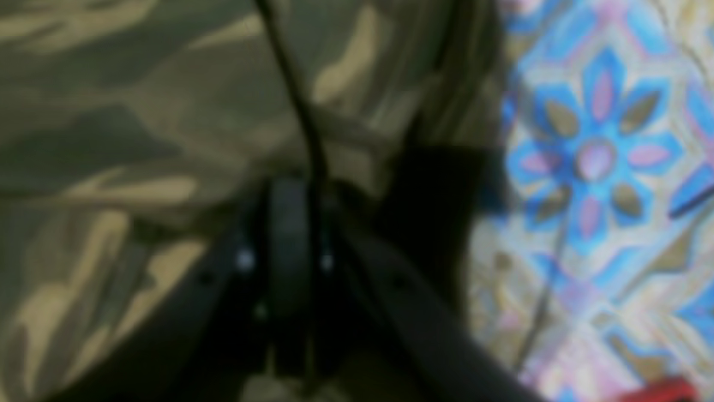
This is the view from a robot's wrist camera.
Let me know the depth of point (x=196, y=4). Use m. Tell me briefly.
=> Looks like 0.145 m.
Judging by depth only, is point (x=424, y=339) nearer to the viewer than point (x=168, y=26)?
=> Yes.
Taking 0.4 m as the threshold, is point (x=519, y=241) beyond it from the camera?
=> No.
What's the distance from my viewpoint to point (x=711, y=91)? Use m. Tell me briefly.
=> About 0.200 m.
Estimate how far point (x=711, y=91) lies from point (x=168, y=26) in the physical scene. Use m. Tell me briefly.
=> Close to 0.201 m.
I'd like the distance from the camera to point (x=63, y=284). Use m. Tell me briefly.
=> About 0.143 m from the camera.
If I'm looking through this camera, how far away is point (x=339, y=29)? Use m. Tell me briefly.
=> Maybe 0.151 m.
